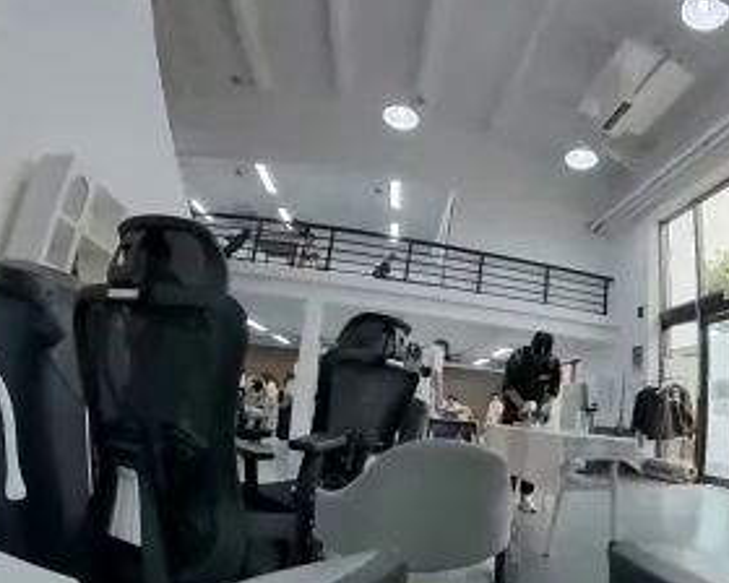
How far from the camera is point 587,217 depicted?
616.8 centimetres

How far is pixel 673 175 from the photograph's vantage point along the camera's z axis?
171.77 inches

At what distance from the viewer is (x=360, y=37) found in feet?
17.953

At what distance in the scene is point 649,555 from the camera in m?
0.059

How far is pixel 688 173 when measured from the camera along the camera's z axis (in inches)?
165.02

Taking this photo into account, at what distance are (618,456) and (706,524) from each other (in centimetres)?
150.7

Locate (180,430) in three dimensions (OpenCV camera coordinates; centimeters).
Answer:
(-37.6, 25.8, 77.4)

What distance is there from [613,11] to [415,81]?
2954 mm

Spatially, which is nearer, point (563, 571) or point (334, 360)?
point (334, 360)

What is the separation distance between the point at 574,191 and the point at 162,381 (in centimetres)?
695.2

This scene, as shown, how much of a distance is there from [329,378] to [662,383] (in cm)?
540.3

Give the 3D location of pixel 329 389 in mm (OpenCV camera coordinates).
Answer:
(-117, 300, 1248)

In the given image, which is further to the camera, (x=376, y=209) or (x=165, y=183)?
(x=376, y=209)

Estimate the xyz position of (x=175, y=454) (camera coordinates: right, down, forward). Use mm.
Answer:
(-398, 307, 776)

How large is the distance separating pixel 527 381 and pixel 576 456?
1.032m

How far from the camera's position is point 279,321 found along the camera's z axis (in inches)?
265.45

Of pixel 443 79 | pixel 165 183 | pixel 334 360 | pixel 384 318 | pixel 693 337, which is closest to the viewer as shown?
pixel 334 360

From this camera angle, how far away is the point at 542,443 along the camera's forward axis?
1.982 meters

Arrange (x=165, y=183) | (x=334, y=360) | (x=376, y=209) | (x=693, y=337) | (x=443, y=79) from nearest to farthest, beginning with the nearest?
(x=334, y=360), (x=165, y=183), (x=693, y=337), (x=443, y=79), (x=376, y=209)

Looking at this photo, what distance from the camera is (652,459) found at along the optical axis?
409.6cm

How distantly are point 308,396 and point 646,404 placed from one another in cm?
471.6

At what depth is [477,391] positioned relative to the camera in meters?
5.972

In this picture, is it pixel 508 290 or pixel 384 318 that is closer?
pixel 384 318
